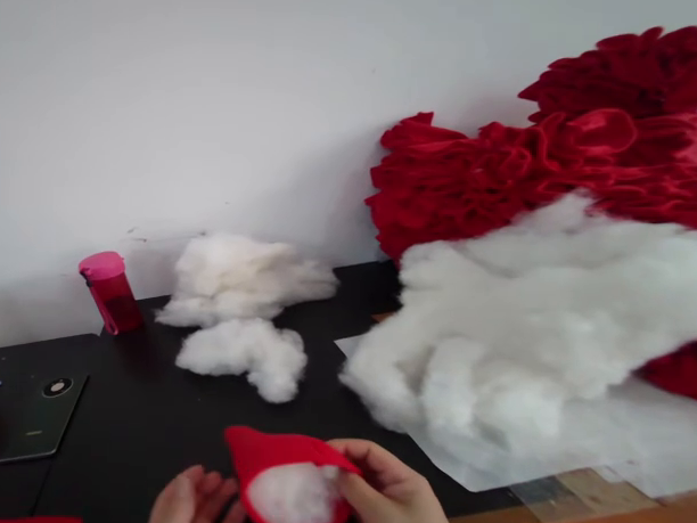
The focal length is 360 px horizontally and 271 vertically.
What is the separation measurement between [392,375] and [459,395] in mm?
63

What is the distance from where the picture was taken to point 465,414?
0.430 meters

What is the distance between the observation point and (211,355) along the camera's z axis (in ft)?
1.526

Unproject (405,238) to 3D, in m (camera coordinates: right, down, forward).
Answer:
(0.088, -0.053, 0.701)

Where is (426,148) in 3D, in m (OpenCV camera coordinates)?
(0.111, -0.236, 0.635)

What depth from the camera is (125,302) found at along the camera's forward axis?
0.580m

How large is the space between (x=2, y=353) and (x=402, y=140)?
871 millimetres

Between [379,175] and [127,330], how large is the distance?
61.8 cm

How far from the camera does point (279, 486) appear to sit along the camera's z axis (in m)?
0.255

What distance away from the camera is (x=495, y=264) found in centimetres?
50.4

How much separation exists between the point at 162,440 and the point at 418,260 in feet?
1.835

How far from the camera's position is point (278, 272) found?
631 millimetres

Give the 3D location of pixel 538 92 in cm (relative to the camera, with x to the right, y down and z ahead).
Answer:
(27.2, -34.9, 68.5)

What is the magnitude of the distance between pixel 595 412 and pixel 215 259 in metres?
0.486

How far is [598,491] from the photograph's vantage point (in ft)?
1.307

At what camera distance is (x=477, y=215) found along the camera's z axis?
563mm

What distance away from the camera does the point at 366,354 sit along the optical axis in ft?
1.556

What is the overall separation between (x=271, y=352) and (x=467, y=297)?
0.247m
